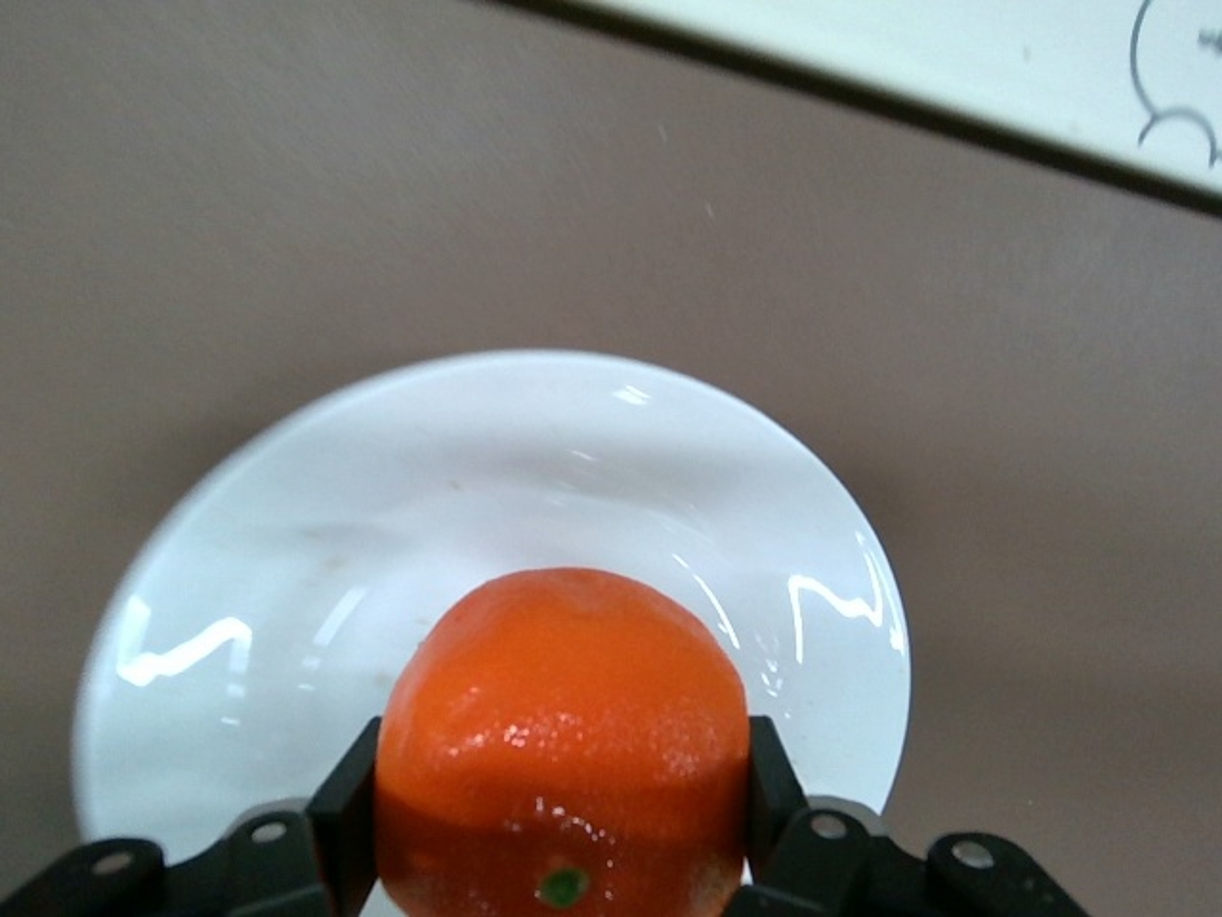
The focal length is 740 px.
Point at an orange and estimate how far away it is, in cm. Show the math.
Pixel: (562, 746)
Endpoints: (379, 742), (749, 742)
Apparent size = 749 - 379 = 370 px
Physical size: about 6.7 cm
Depth = focal length * physical size / apparent size = 740 * 6.7 / 370 = 13.4 cm
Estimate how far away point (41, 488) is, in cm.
19.2
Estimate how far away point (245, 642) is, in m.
0.201
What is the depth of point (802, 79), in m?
0.207
